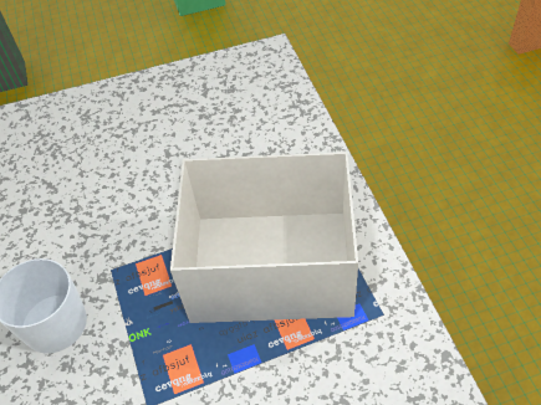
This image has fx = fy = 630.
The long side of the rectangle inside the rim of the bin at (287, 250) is 24 cm.
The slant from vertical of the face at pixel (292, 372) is 90°.
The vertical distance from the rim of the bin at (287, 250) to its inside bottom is 15 cm.
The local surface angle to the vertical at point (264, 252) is 90°.
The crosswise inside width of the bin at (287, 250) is 18 cm.
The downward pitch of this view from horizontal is 52°.
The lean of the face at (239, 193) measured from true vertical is 0°.
